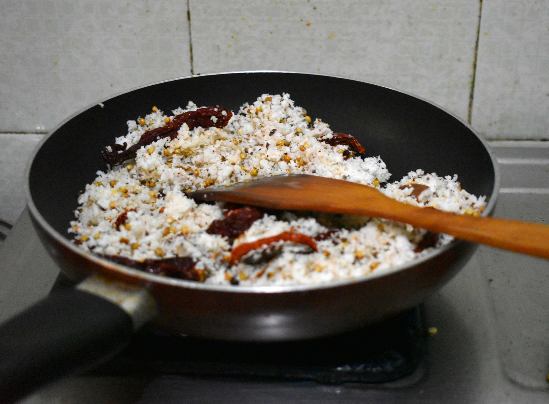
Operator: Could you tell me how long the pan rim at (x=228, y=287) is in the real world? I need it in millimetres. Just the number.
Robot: 204
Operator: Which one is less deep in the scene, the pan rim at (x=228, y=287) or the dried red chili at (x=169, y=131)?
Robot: pan rim
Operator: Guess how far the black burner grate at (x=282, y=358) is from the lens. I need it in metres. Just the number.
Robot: 0.343
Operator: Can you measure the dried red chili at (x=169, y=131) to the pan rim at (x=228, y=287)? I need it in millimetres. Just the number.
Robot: 182
